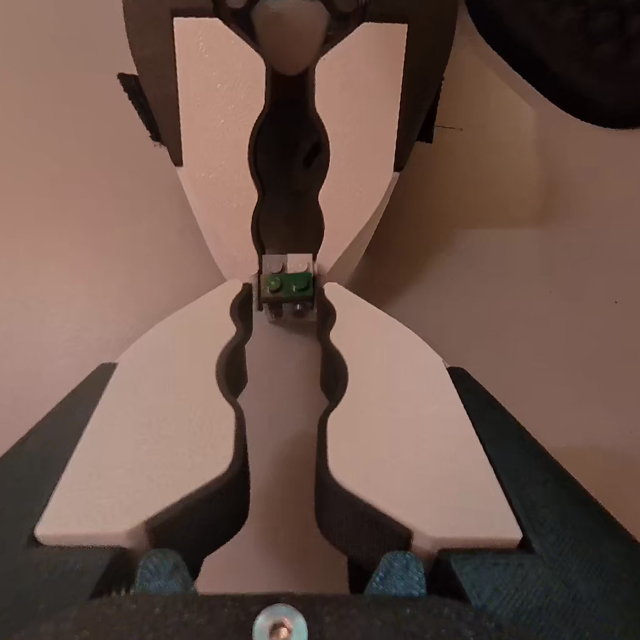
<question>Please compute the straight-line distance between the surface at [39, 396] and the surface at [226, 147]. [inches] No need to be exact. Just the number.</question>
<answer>5</answer>
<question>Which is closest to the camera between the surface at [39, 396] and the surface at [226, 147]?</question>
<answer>surface at [226, 147]</answer>
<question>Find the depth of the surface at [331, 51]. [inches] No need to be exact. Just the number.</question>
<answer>5</answer>
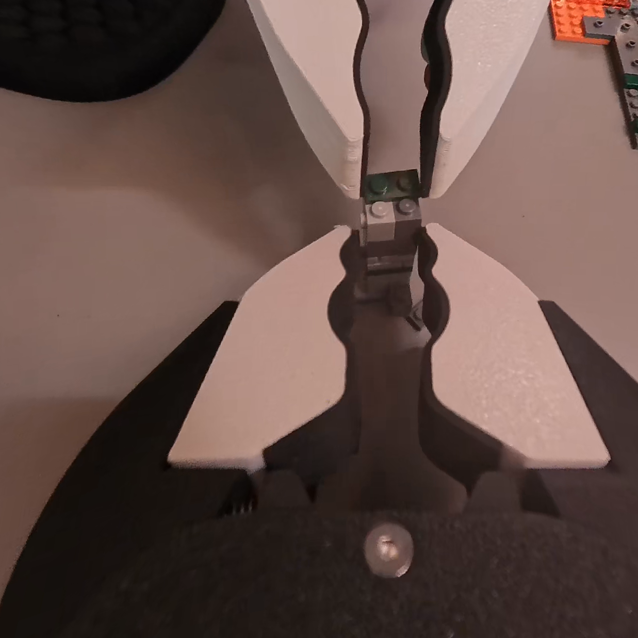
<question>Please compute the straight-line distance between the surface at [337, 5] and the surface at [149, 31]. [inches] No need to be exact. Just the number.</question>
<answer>7</answer>
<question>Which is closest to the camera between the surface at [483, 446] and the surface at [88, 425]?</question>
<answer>surface at [483, 446]</answer>
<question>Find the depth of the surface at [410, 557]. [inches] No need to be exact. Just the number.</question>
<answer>2</answer>
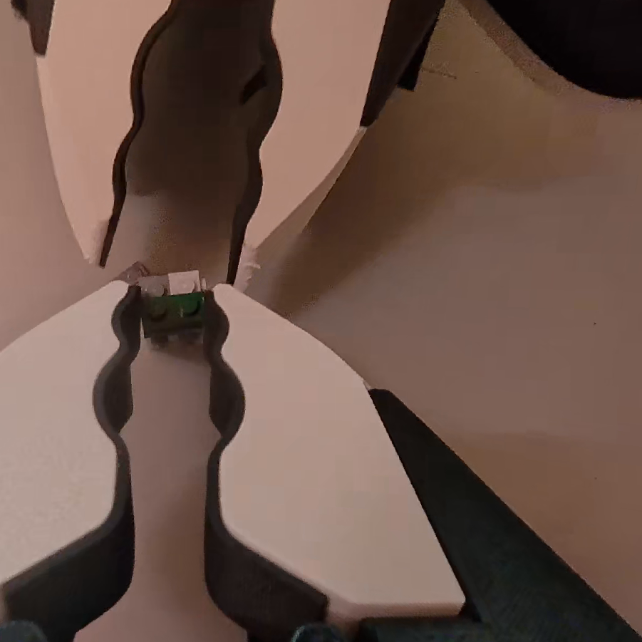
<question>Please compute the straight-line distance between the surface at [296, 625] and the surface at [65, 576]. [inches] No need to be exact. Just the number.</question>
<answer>1</answer>
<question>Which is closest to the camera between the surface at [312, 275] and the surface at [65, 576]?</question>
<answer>surface at [65, 576]</answer>
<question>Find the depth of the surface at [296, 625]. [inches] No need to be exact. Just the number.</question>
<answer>3</answer>
